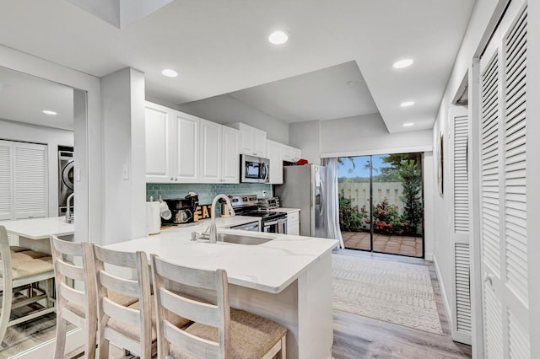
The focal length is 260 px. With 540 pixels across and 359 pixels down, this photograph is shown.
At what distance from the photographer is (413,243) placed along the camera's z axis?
197 inches

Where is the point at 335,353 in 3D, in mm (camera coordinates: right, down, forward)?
(525, 1398, 2117)

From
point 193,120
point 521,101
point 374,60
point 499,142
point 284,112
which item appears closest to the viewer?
point 521,101

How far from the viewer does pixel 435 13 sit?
5.12ft

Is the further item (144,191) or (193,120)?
(193,120)

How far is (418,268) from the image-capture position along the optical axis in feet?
13.9

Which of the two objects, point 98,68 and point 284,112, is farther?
point 284,112

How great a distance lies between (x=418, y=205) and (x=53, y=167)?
5346mm

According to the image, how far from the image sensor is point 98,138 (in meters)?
2.40

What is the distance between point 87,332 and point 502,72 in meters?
2.43

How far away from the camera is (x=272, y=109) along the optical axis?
4.89 m

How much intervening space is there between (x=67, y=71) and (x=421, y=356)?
3.69 m

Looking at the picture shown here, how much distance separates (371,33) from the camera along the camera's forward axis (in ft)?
5.74

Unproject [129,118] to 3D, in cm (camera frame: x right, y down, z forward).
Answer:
(-120, -52, 225)

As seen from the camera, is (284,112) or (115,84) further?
(284,112)

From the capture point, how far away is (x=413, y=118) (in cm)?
399

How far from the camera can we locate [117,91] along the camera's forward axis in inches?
91.7

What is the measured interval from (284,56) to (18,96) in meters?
2.00

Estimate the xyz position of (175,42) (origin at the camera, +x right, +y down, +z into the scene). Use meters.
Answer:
(-0.67, -0.97, 1.87)

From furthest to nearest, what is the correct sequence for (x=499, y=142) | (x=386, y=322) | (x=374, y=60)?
(x=386, y=322) → (x=374, y=60) → (x=499, y=142)

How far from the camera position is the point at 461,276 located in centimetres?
218

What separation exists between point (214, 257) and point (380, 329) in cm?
183

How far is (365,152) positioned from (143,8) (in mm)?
4473
